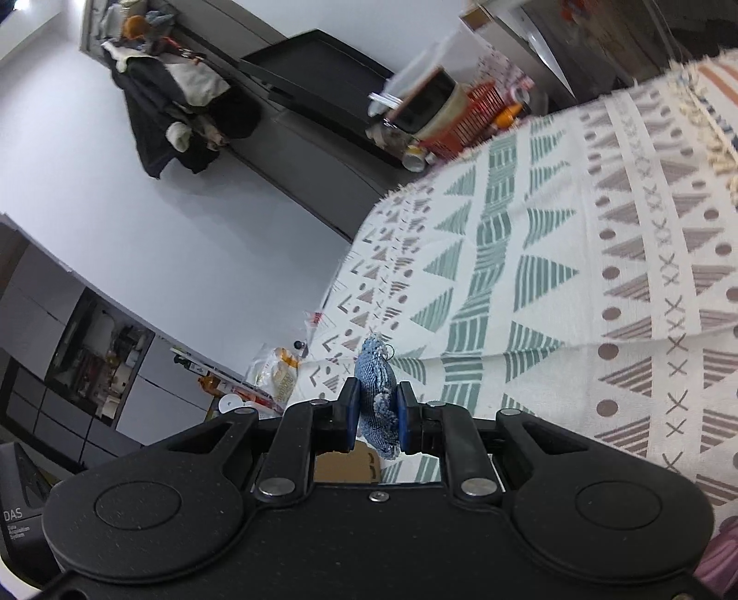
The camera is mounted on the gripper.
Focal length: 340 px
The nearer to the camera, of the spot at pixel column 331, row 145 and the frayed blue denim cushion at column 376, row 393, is the frayed blue denim cushion at column 376, row 393.
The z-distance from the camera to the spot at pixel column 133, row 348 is 2099 mm.
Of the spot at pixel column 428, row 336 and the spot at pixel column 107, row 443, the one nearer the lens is the spot at pixel column 428, row 336.
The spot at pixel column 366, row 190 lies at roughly 1511 mm from the camera.
